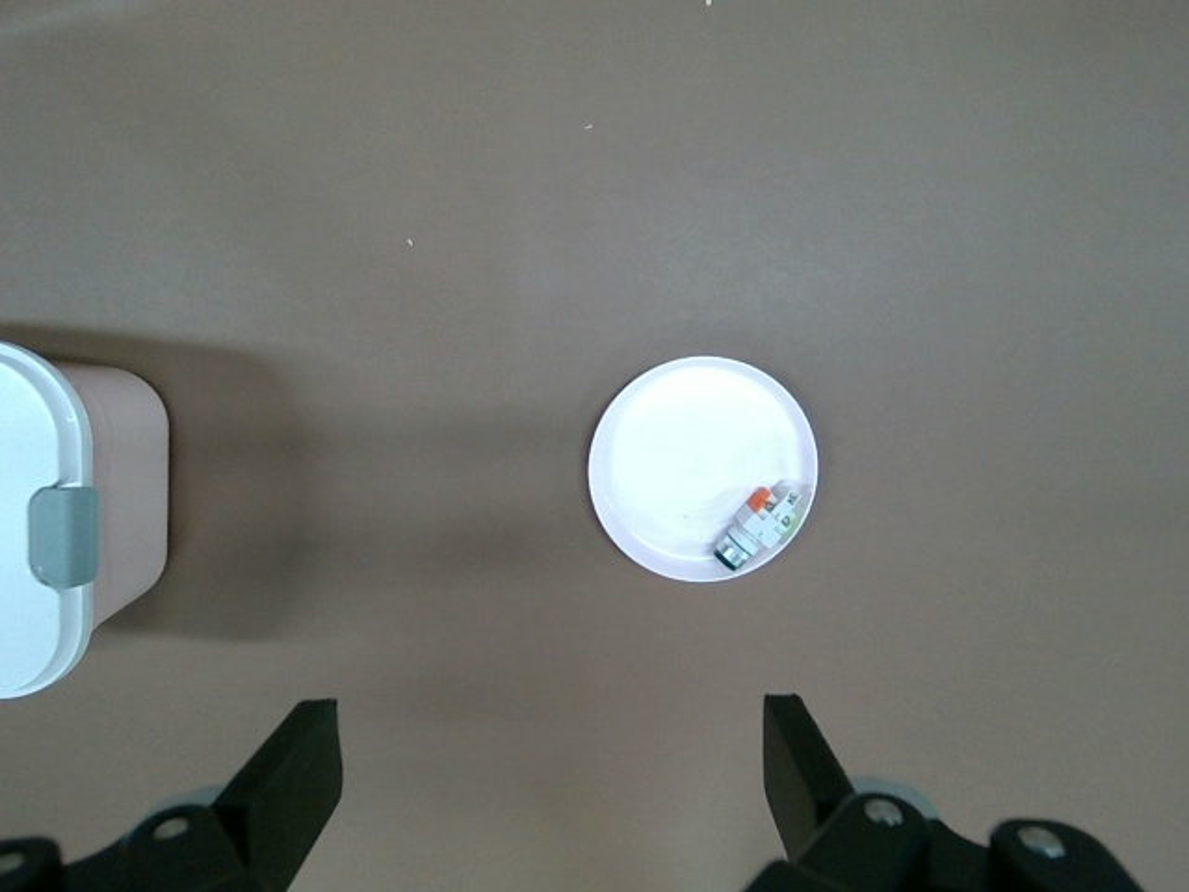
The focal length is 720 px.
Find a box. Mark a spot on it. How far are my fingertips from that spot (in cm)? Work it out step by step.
Where the fingertips would meet: pixel (551, 710), depth ≈ 16.4 cm
Box: pixel (47, 528), depth ≈ 45.1 cm
Forward = object depth - fingertip depth = 45.1 - 16.4 = 28.7 cm
Right of the fingertips ≈ -33.9 cm
Down from the fingertips ≈ -0.9 cm
Total distance = √(forward² + right² + down²) = √(28.7² + (-33.9)² + (-0.9)²) = 44.4 cm
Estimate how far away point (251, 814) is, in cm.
11.4
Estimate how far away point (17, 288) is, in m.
0.587
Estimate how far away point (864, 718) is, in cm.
62.4
